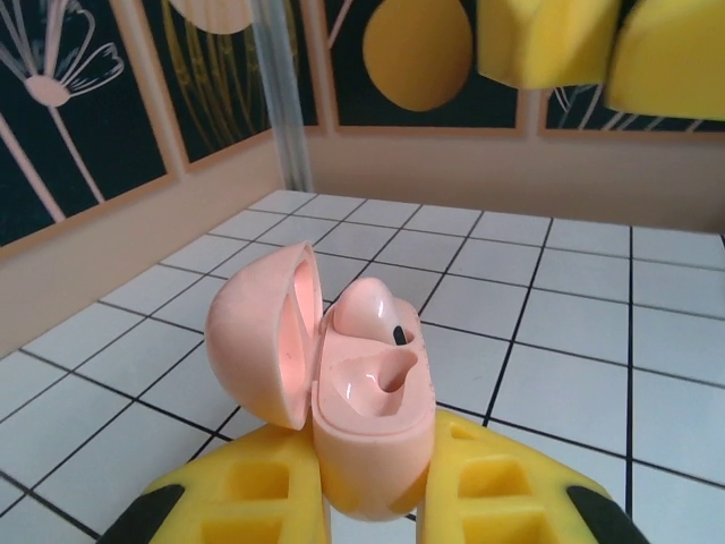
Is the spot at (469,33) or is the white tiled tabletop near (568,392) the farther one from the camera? spot at (469,33)
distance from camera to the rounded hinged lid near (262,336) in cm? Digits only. 6.6
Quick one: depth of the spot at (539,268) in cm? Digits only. 53.6
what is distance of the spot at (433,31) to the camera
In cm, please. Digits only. 66.2
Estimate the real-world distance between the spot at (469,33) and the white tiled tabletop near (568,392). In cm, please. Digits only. 52.2
